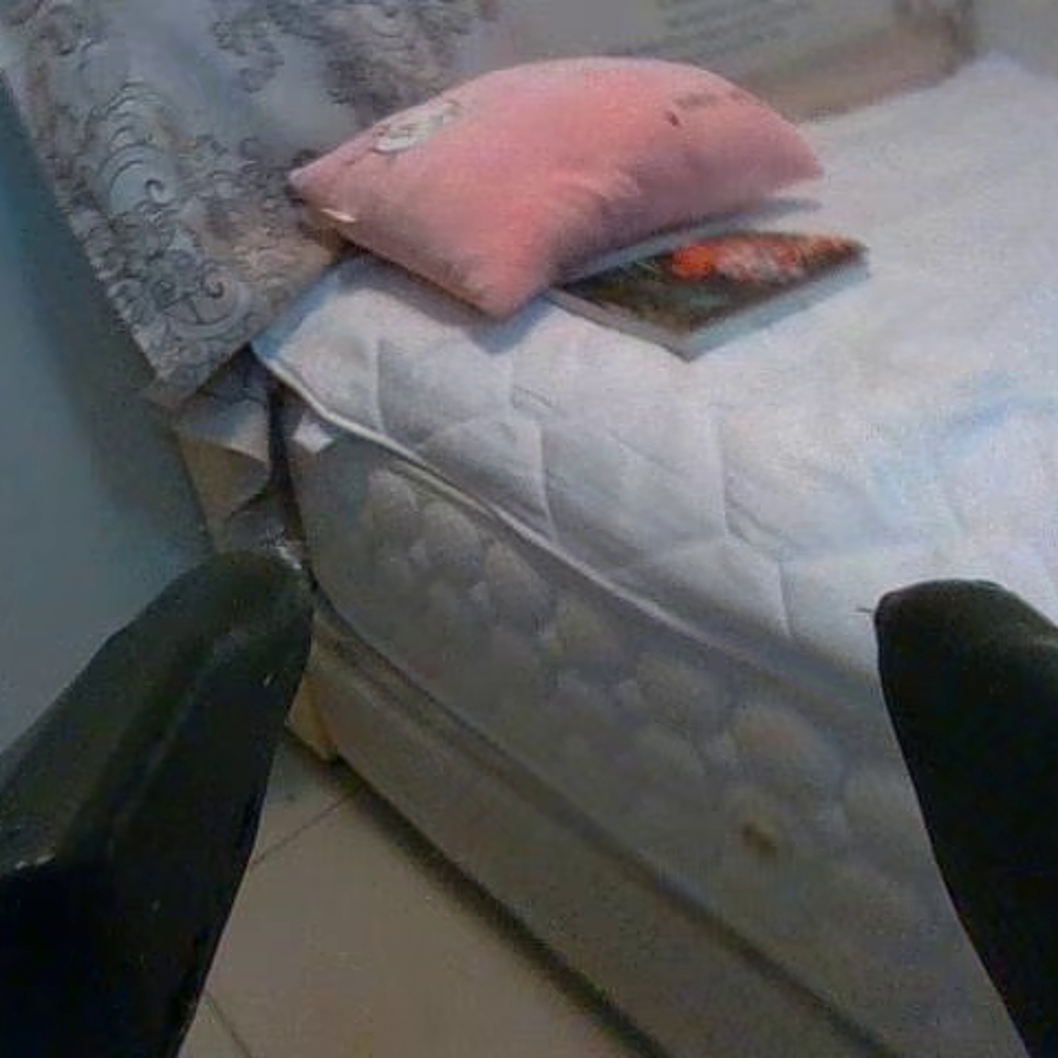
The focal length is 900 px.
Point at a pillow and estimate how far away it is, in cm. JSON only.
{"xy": [549, 164], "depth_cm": 67.0}
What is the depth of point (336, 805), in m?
1.015
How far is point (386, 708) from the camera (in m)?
0.872
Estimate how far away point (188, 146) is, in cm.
71.8
